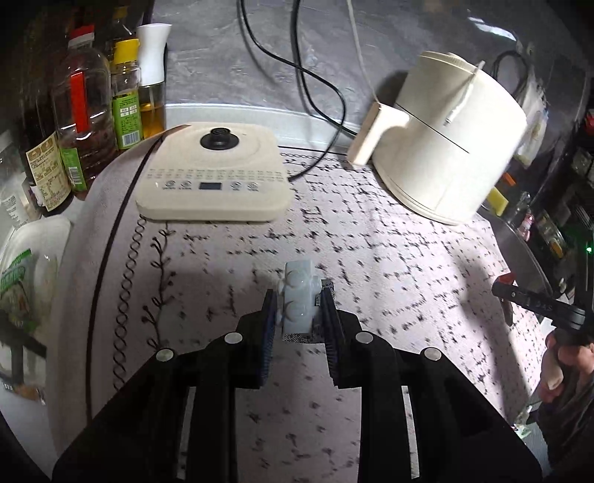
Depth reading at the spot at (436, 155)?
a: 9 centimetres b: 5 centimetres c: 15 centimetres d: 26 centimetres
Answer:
d
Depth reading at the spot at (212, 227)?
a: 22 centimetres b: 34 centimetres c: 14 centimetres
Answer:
a
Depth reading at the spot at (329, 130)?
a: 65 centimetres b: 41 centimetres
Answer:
b
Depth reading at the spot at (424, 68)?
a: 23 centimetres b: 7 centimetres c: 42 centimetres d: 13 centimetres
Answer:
a
